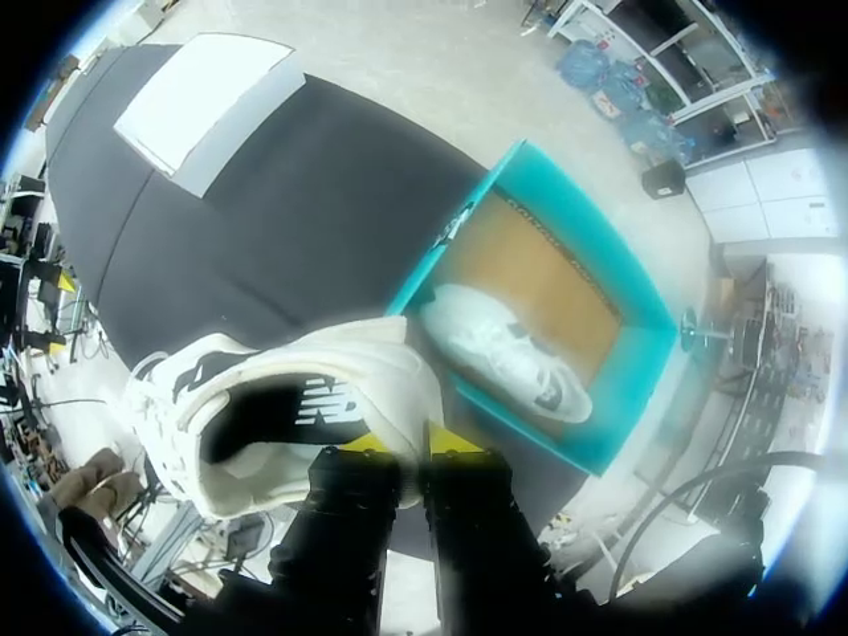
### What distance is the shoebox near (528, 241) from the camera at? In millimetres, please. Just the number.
417

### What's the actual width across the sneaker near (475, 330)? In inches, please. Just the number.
3.3

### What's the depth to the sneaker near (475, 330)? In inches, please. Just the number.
14.5

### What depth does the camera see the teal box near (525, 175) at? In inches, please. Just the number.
12.6

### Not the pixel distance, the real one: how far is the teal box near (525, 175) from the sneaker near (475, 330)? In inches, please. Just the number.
8.9

